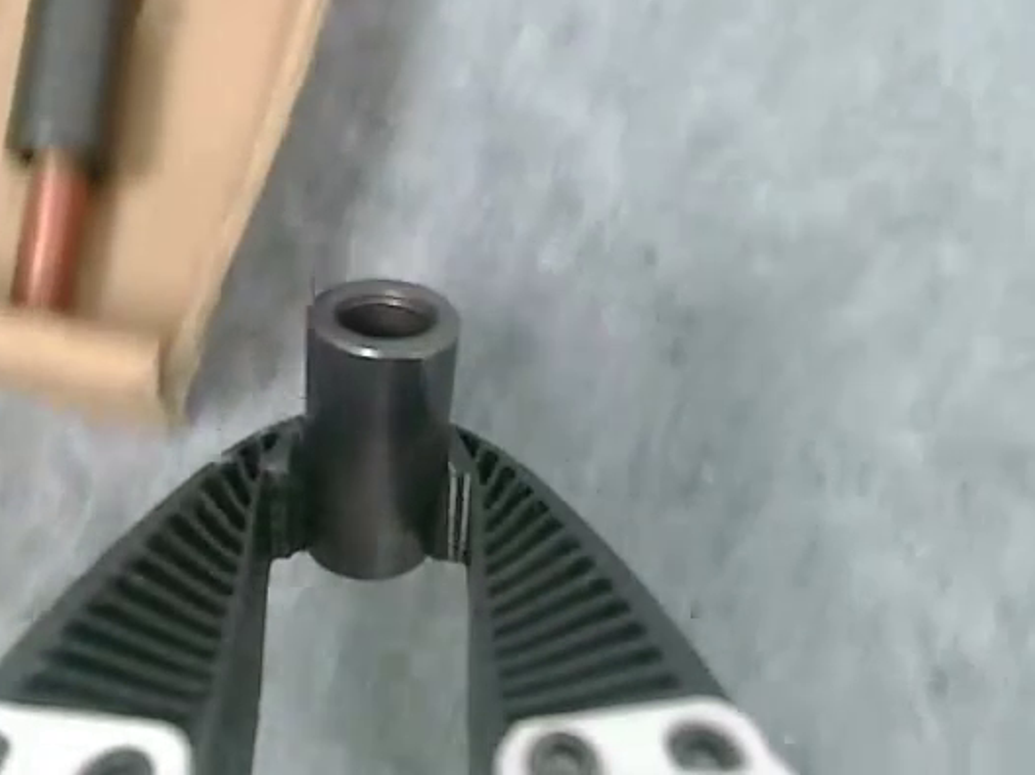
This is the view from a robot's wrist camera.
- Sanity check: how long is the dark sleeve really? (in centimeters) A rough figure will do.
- 4 cm
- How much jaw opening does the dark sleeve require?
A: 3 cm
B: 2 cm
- B: 2 cm
